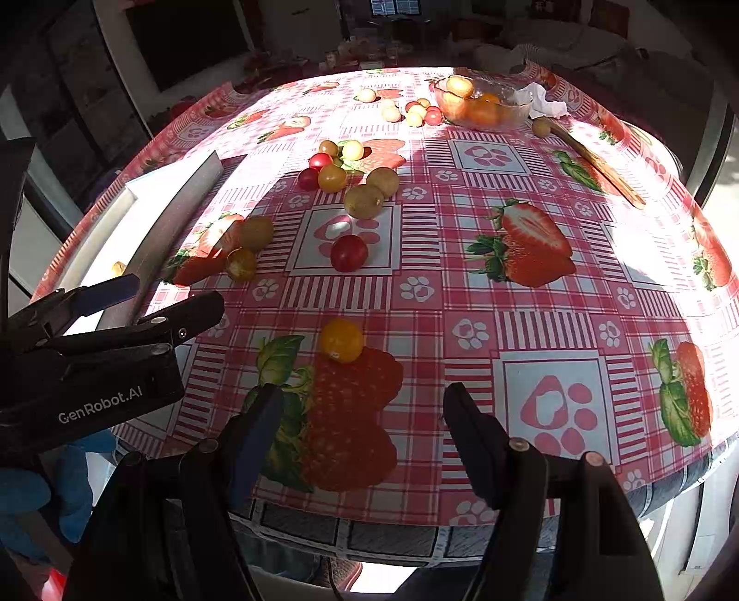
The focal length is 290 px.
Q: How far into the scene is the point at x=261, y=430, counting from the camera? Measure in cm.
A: 8 centimetres.
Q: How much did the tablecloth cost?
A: The photo can't tell us that.
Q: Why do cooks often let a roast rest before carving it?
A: Resting helps the meat keep more of its juices when it is cut.
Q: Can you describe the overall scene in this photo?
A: A table covered with a red and white patterned cloth has small round red, yellow and greenish fruits scattered across it, with a clear bowl of fruit toward the back. Dark gripper fingers reach in from the bottom, and another dark device marked GenRobot.AI is at the left. Bright sunlight falls across part of the cloth, while the room behind is dim.
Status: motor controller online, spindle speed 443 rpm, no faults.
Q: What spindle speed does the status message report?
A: 443 rpm
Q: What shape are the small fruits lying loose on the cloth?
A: Round, like little balls.
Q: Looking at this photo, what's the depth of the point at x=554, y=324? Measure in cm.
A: 13 centimetres.
